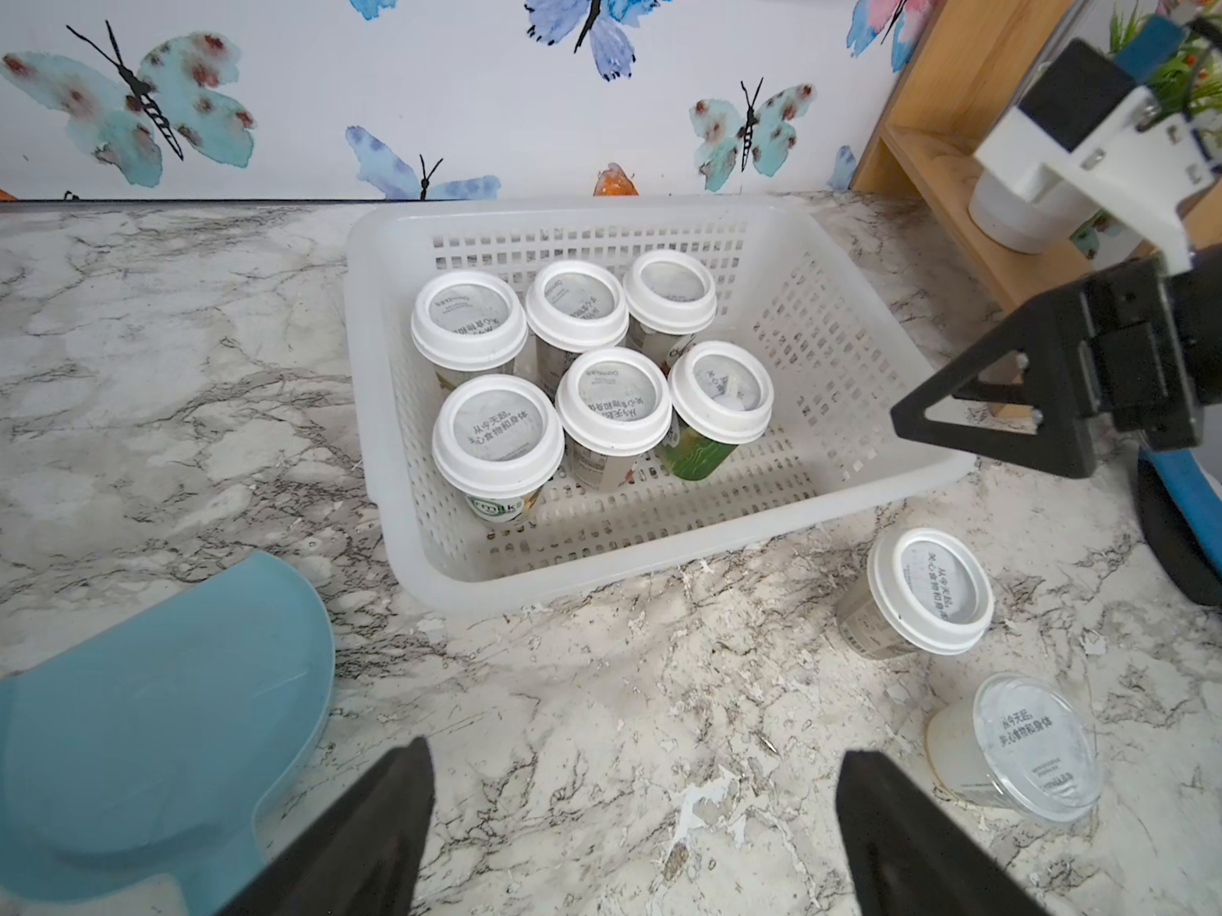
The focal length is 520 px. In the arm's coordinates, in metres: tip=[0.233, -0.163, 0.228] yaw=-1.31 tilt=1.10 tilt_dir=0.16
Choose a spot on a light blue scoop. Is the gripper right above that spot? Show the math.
Light blue scoop: pixel (137, 730)
Going straight down, the gripper lands at: (547, 840)
Offset right in the image ≈ -0.205 m
Offset up in the image ≈ 0.041 m
Image right, in the arm's axes = (cos(yaw), sin(yaw)) = (cos(-1.31), sin(-1.31)) = (0.258, -0.966)
Image up, in the arm's axes = (-sin(yaw), cos(yaw)) = (0.966, 0.258)
Move = offset right × image right + offset up × image up = -0.205 × (0.258, -0.966) + 0.041 × (0.966, 0.258) = (-0.013, 0.209) m
Goal = tip + move = (0.233, -0.163) + (-0.013, 0.209) = (0.220, 0.046) m
Distance to move = √((-0.013)² + 0.209²) = 0.209 m
Lined up (within 0.02 m)? 0.209 ≥ 0.02, so no
